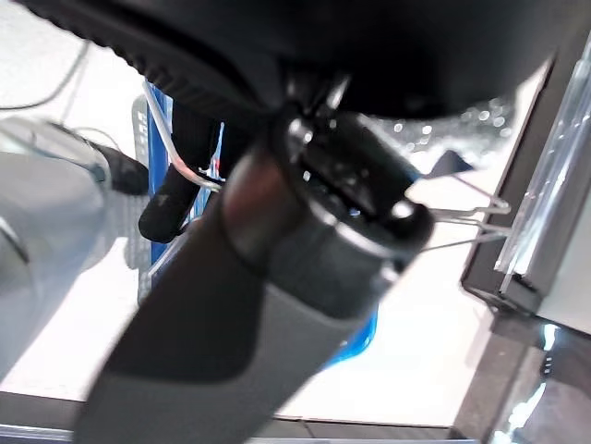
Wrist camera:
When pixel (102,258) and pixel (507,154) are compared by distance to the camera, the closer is pixel (102,258).
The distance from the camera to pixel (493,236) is 34.6 inches.
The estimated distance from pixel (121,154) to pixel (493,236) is 39.7 inches.
